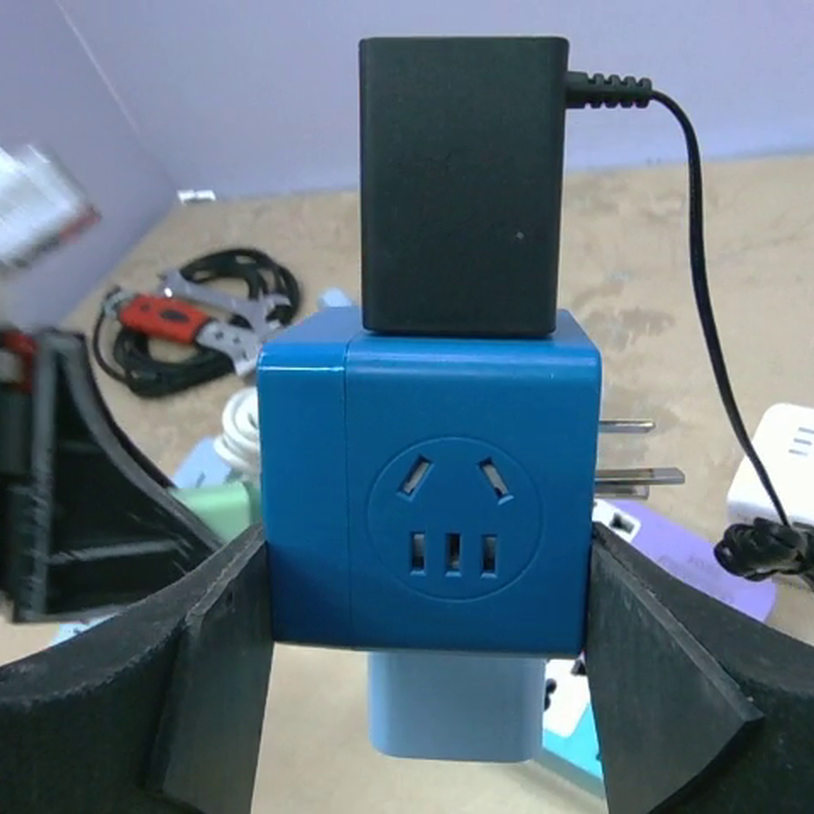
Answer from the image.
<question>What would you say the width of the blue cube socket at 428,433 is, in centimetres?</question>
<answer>5.6 centimetres.</answer>
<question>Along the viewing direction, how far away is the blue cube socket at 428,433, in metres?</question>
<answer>0.123 metres.</answer>
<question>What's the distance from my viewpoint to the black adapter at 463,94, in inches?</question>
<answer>4.7 inches.</answer>
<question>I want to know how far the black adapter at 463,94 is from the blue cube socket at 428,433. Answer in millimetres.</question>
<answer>56 millimetres.</answer>
